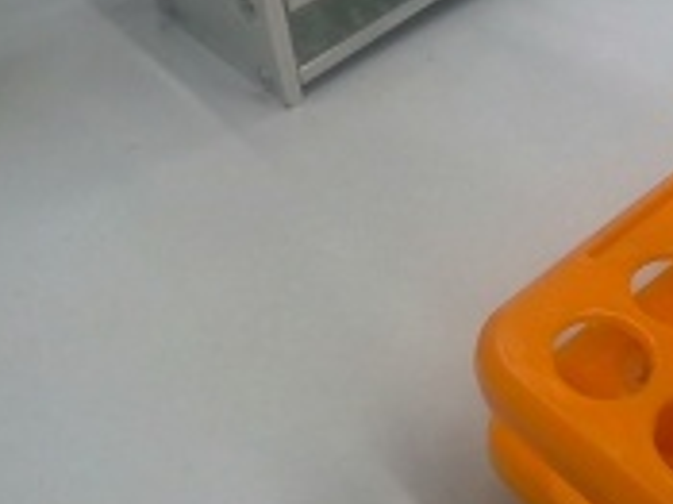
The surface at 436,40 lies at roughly 31.0cm from the camera.
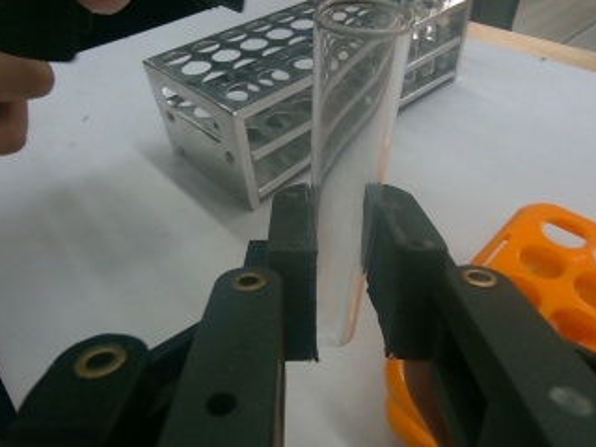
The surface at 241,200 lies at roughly 27.2cm from the camera.
